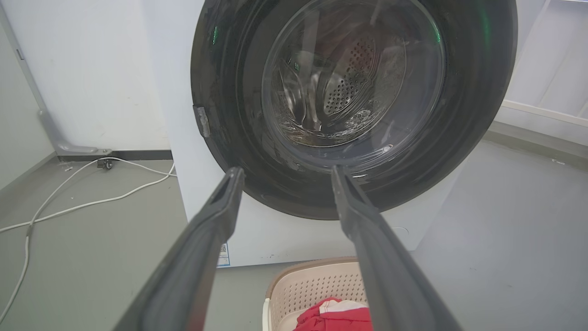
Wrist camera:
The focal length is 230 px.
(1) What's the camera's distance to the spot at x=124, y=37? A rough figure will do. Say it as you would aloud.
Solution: Thirty-one inches.
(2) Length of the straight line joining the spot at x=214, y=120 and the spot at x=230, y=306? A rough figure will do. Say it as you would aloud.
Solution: Eighteen inches.
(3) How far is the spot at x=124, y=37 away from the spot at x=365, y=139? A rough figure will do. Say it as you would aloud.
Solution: Thirty-six inches.
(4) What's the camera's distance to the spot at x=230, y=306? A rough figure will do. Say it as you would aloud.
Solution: Twenty-one inches.
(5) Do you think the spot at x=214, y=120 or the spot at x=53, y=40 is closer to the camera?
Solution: The spot at x=214, y=120.
